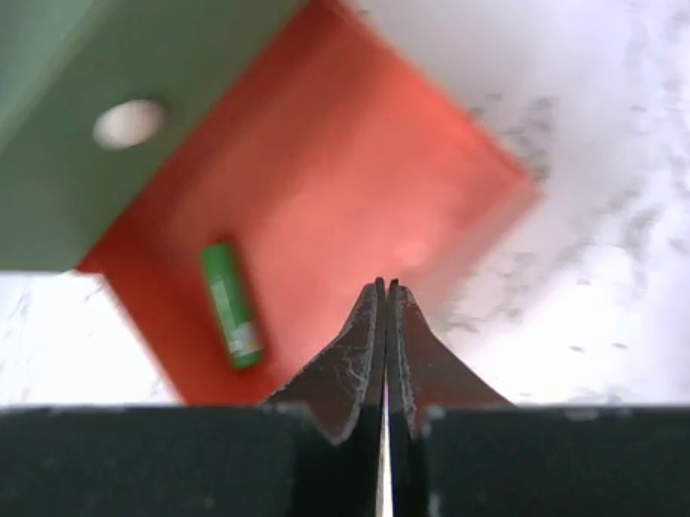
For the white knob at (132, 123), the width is 1.7 centimeters.
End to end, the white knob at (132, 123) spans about 2.8 centimeters.
